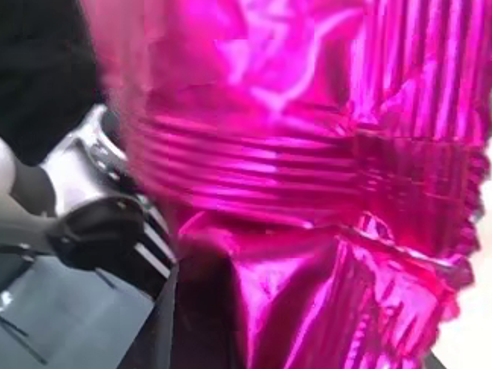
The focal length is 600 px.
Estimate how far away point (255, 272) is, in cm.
6.7
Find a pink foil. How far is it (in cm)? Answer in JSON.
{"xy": [337, 302], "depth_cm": 6.3}
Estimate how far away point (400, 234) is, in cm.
6.5
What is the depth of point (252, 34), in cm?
6.7
